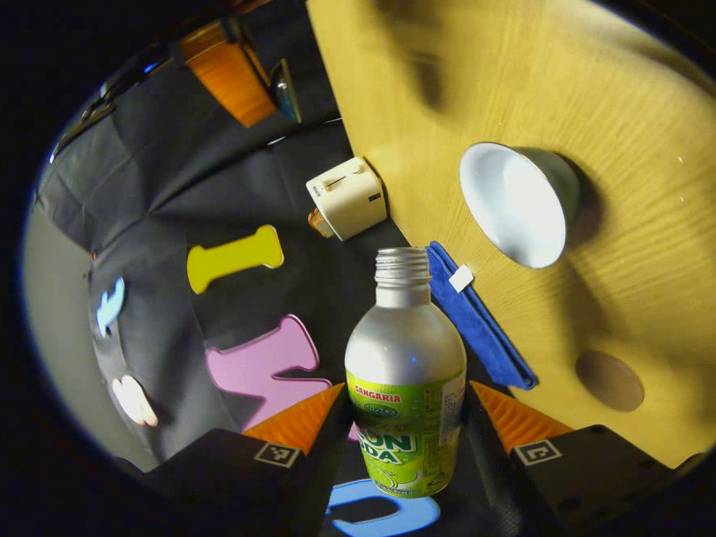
### how far the open white teacup at (515, 203) from point (379, 137)
(Unit: centimeters)
36.9 cm

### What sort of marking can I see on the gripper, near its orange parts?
There are black-and-white square markers on it, one on each side.

### How far from the camera would you say the open white teacup at (515, 203) is, in centimeters?
10.3 cm

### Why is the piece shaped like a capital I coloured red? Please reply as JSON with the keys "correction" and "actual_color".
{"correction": "The I-shaped piece is not red.", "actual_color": "yellow"}

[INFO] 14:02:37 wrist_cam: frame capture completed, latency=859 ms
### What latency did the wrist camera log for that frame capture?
The logged latency was 859 ms.

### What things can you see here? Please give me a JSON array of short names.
["silver bottle with a green label", "white bowl or cup", "cream toy toaster", "folded blue cloth", "yellow I-shaped piece", "pink letter-like piece", "blue curved pieces", "wooden surface", "black sheet", "gripper with orange parts"]

